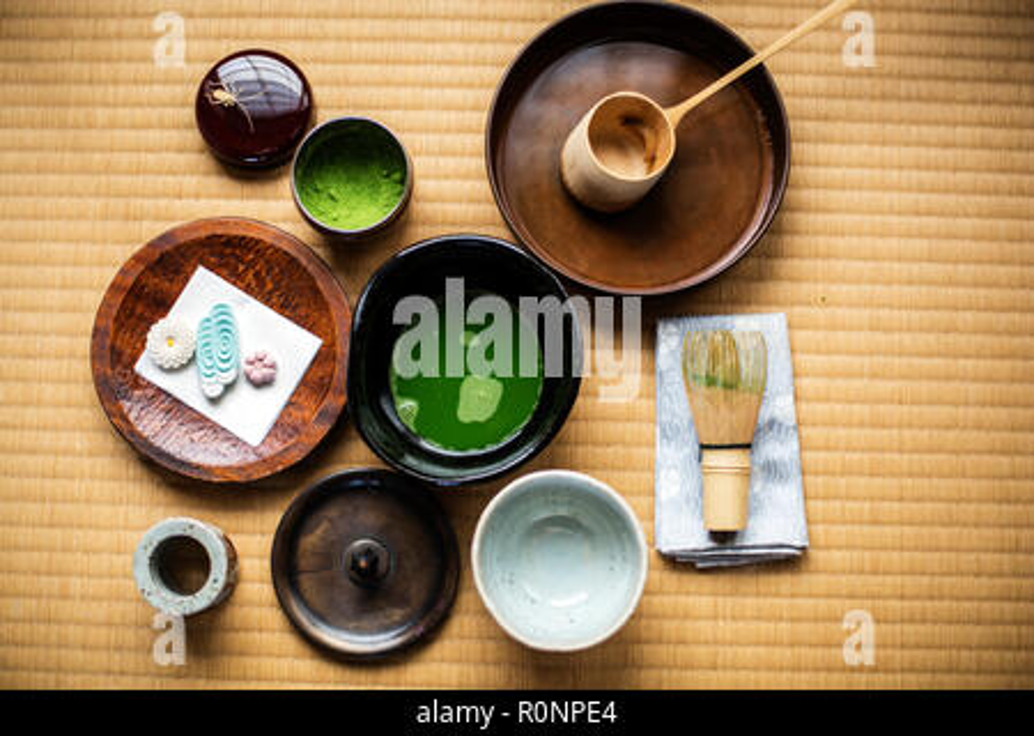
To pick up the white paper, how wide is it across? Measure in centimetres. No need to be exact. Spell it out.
eight centimetres
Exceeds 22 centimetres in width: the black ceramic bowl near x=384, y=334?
nope
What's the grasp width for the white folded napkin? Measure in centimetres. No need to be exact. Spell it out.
eight centimetres
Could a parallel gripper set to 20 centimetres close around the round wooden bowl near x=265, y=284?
yep
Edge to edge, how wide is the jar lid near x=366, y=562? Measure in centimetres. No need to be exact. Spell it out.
ten centimetres
